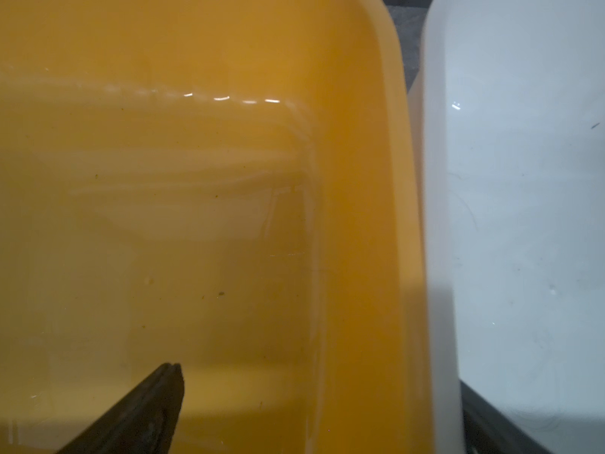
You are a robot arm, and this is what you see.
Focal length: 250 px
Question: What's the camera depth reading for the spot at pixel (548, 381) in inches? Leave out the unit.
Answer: 5.4

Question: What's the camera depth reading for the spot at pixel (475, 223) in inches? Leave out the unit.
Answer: 6.0

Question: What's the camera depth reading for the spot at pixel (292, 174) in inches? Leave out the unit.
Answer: 5.9

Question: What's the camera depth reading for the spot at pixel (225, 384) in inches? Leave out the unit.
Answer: 4.9

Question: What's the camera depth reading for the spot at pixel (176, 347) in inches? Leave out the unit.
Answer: 5.0

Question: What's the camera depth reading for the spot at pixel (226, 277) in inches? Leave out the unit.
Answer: 5.3

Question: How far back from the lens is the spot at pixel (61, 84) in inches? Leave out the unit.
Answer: 5.7

